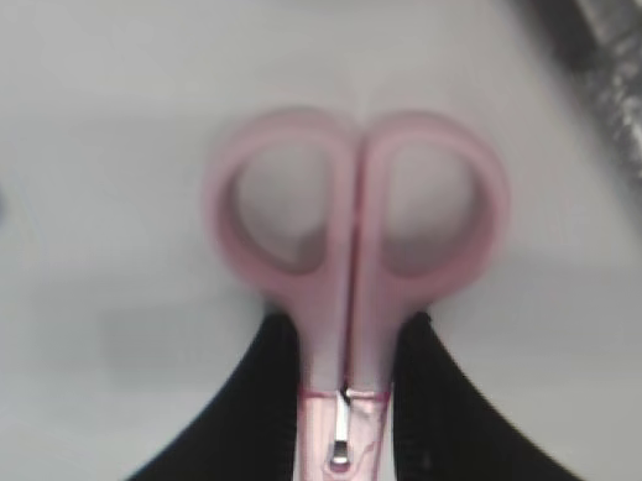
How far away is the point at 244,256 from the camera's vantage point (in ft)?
0.325

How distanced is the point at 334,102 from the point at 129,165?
3.4 centimetres

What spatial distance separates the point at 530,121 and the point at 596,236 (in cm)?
2.5

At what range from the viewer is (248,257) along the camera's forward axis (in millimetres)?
99

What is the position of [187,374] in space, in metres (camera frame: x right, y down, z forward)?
(-0.025, 0.025, 0.117)

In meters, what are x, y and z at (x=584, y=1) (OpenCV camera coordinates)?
(0.036, -0.032, 0.081)

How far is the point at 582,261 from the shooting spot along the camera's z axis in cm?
10.4

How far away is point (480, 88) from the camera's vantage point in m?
0.089

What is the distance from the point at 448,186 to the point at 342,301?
2.7cm

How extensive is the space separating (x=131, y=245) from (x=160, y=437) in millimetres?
45

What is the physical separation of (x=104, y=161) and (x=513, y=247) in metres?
0.068

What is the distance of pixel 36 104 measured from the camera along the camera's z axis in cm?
9.0

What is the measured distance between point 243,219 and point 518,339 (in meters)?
0.056

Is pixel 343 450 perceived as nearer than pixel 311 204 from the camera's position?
No

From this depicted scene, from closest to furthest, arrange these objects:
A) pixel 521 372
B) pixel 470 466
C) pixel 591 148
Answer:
pixel 470 466
pixel 591 148
pixel 521 372

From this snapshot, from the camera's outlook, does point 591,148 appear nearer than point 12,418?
Yes

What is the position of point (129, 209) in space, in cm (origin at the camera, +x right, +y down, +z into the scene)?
(-3.1, -0.5, 9.9)

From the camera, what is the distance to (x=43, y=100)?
0.090 meters

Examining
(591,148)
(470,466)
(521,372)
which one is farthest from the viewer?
(521,372)

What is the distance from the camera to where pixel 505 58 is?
8.6 centimetres

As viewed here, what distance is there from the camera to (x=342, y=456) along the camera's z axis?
4.79 inches

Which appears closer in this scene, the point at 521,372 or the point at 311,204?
the point at 311,204

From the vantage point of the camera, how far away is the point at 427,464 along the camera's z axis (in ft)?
0.255
